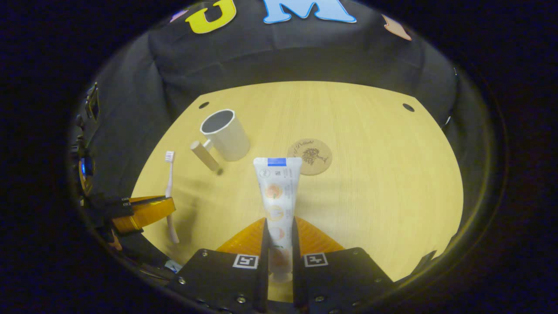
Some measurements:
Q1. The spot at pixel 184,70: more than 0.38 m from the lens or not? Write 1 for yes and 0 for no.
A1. 1

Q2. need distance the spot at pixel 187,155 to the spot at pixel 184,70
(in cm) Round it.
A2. 70 cm

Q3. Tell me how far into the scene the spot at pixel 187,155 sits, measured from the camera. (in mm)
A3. 331 mm

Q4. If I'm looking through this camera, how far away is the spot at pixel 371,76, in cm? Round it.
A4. 37 cm

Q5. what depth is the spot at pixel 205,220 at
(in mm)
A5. 215 mm

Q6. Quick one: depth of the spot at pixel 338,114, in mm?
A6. 336 mm

